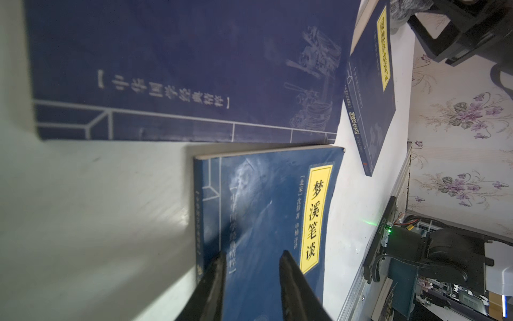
Q: How much farther forward along the gripper's pointing direction is the yellow title label seen at (318,183) than the fingertips (centimeters)?
A: Around 6.6 cm forward.
Q: Exercise: find the lateral displacement from the fingertips to the book seen at (262,194). (in centimeters)
A: Probably 0.5 cm to the right.
Q: How should I move — left/right, up/down — so the gripper aims at the yellow title label seen at (318,183) (centimeters)?
A: Shift it 5.4 cm to the right and 0.1 cm up.
Q: How far should the fingers shift up or down, in the wrist frame, to be in line with the book seen at (262,194) (centimeters)?
A: Shift 2.0 cm up to line up.
Q: tcp to the book seen at (262,194) along the approach axis, how far
(in centimeters)
A: Approx. 2.7 cm.
